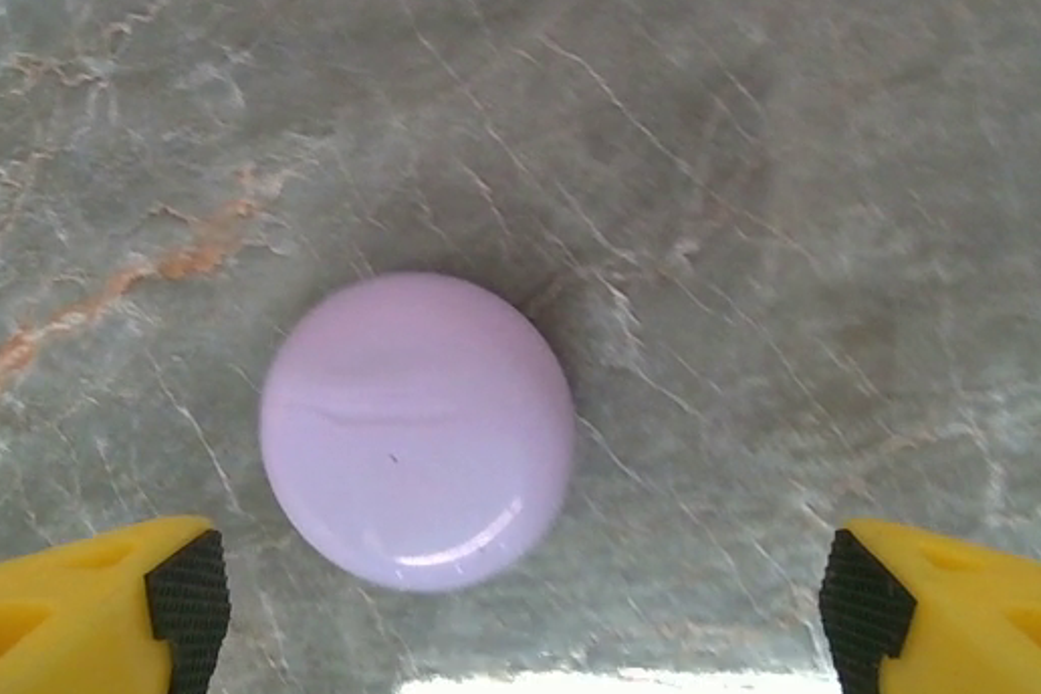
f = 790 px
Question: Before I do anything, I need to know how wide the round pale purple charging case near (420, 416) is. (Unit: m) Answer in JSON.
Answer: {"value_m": 0.047}

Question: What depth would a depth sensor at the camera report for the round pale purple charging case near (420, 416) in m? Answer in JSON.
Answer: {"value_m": 0.113}

